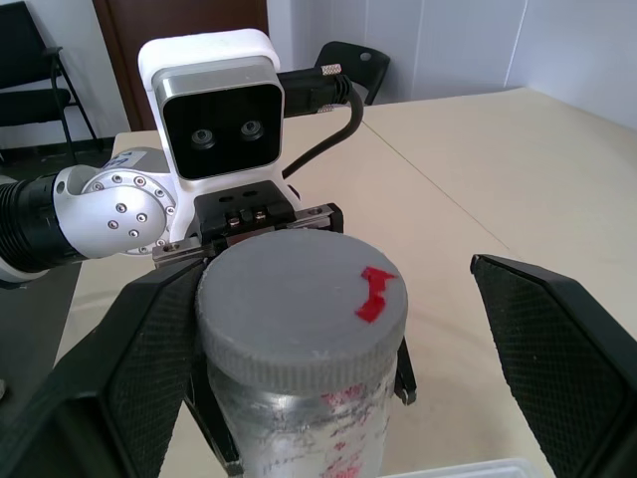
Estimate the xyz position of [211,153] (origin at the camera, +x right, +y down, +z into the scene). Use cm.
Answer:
(-3.7, -3.0, 14.3)

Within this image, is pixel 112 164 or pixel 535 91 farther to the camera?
pixel 535 91

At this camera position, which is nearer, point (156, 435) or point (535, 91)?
point (156, 435)

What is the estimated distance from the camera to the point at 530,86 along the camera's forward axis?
812mm

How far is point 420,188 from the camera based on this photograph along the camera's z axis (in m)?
0.475

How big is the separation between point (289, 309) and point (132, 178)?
17.4 centimetres

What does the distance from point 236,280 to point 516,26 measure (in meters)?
0.964

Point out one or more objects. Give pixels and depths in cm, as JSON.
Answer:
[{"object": "grey lid", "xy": [299, 310], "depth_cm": 8.1}]

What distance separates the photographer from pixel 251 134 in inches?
5.62

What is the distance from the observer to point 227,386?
0.268 feet

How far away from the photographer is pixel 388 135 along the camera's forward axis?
603 millimetres

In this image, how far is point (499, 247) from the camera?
381mm

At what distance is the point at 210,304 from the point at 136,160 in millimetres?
176

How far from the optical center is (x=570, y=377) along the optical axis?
6.6 cm

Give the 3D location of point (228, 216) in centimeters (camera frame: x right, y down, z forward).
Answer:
(-3.1, -0.7, 14.5)

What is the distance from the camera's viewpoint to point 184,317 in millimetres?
81

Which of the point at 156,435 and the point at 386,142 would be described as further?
the point at 386,142

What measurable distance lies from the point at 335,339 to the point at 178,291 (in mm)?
33
